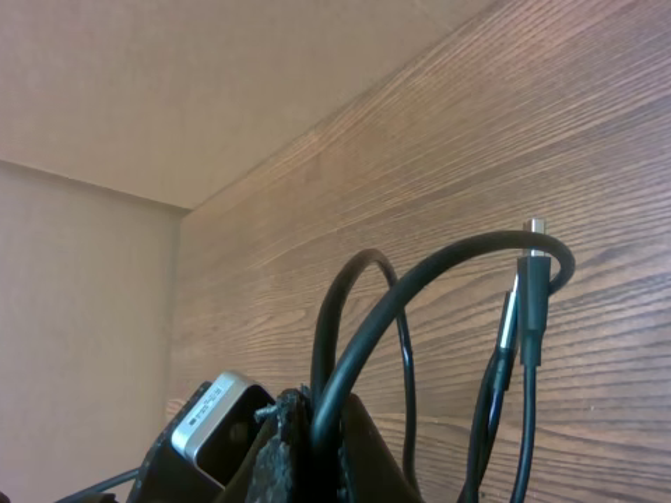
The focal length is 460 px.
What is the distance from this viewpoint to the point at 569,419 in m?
0.318

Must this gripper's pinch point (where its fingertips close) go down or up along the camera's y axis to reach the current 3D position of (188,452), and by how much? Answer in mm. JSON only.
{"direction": "down", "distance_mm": 50}

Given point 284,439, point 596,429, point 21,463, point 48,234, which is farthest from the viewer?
point 48,234

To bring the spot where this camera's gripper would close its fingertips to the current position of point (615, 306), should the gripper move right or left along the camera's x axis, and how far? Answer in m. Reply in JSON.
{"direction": "right", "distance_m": 0.191}

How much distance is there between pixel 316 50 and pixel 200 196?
466mm

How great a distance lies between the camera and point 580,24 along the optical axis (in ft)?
1.177

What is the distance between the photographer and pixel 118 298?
895 millimetres

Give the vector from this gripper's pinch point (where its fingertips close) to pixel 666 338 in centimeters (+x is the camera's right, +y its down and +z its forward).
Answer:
(20.7, 2.0, 18.7)

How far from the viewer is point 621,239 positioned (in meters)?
0.311

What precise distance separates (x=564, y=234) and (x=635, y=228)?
1.87 inches

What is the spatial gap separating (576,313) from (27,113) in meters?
0.699

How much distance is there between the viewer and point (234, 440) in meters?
0.198

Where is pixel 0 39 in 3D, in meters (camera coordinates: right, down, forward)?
(-0.360, -0.228, 0.480)

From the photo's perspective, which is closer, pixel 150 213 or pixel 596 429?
pixel 596 429

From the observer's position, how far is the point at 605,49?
0.340 m

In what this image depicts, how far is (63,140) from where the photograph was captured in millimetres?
679

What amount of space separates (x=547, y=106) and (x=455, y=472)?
0.313m

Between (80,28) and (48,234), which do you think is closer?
(80,28)

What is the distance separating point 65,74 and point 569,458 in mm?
639

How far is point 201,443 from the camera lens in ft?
0.626

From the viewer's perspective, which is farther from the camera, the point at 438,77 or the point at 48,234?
the point at 48,234

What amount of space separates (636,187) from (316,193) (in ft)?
1.242

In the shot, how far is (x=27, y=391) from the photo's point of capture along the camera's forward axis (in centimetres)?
77.1

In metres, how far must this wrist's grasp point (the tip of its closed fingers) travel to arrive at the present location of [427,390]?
0.344

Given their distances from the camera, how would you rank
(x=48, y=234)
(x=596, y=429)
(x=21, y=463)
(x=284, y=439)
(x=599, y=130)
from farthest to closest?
(x=48, y=234), (x=21, y=463), (x=599, y=130), (x=596, y=429), (x=284, y=439)

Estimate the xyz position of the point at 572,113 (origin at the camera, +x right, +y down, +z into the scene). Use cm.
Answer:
(18.5, -10.7, 35.2)

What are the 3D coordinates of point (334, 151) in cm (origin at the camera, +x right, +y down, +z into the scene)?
(-0.1, -13.0, 59.0)
